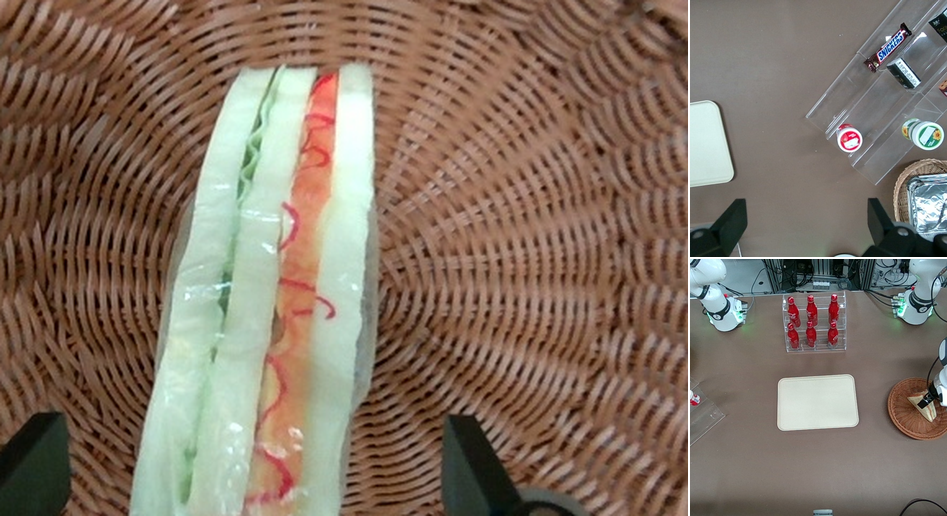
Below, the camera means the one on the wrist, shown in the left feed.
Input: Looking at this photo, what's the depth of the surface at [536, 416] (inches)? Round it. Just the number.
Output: 10
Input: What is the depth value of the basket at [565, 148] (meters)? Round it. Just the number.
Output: 0.24
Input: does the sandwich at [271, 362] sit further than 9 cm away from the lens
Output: yep
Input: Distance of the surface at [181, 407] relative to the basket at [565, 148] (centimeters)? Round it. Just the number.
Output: 17
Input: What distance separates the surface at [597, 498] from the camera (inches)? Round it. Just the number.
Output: 9
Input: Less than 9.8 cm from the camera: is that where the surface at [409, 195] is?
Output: nope
